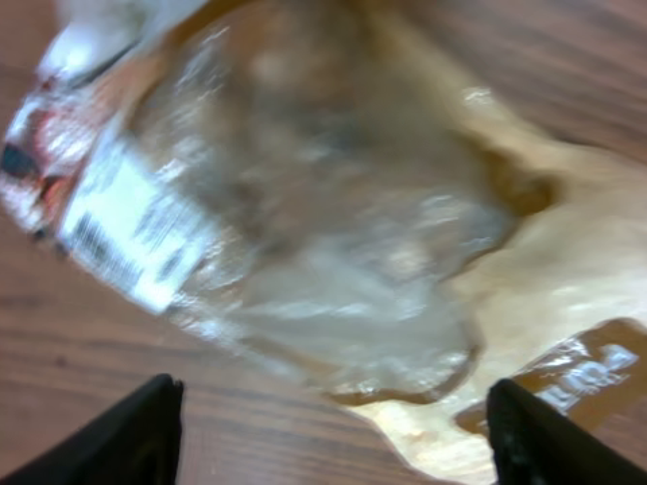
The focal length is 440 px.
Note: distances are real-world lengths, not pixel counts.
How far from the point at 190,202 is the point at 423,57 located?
2.91 inches

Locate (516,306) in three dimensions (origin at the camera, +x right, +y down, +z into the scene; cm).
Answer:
(5.1, 1.7, 11.2)

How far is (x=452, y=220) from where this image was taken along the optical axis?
98mm

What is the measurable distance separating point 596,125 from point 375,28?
0.225 ft

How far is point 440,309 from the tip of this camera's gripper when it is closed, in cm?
3.5

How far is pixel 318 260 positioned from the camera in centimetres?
11.0

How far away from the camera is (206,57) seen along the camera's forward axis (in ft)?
0.303

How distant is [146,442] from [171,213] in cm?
5.4

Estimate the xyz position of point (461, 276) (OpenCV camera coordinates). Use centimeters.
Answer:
(3.4, 0.8, 10.5)

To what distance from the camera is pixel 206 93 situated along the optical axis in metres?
0.097

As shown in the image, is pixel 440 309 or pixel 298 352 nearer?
pixel 440 309

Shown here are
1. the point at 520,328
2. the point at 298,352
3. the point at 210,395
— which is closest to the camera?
the point at 520,328

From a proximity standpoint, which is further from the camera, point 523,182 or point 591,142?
point 591,142

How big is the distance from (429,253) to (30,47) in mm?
134

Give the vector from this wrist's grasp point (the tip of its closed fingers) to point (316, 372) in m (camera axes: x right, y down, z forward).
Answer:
(-0.007, 0.011, 0.057)

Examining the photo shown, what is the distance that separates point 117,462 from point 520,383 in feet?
0.372

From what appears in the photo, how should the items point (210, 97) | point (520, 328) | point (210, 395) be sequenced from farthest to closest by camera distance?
point (210, 395)
point (520, 328)
point (210, 97)

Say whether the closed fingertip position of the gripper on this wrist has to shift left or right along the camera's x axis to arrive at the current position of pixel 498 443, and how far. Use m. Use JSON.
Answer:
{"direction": "right", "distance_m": 0.031}

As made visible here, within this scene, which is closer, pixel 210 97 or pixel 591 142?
pixel 210 97

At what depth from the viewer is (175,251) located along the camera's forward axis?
0.116m

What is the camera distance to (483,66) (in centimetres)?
11.8

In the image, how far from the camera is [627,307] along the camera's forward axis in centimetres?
11.1

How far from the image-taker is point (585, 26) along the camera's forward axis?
10.9 centimetres

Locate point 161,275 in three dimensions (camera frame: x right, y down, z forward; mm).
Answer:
(-44, 9, 122)

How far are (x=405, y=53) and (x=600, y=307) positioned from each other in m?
0.087

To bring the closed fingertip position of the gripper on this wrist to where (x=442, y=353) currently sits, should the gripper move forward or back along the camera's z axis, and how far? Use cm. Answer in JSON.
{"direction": "forward", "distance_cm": 3.9}

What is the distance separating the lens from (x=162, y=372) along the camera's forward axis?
7.62 inches
